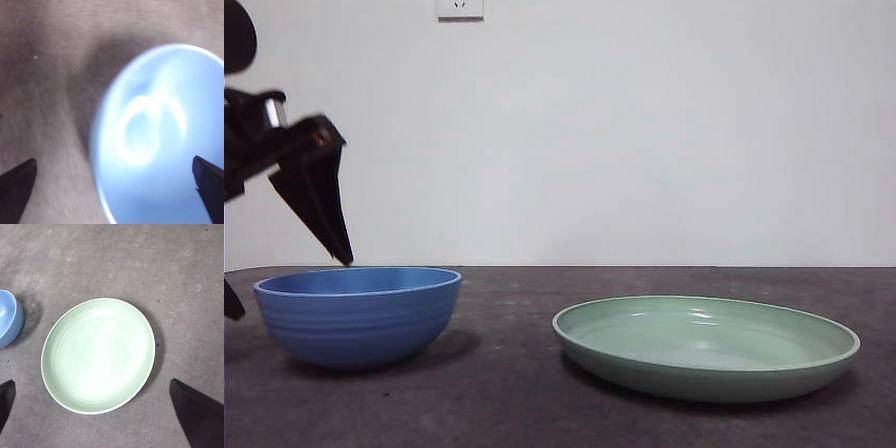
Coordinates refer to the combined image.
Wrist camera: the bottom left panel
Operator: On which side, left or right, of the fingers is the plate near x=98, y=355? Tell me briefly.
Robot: Confirmed: right.
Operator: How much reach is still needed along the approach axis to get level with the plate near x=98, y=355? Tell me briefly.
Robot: The plate near x=98, y=355: 22.1 centimeters.
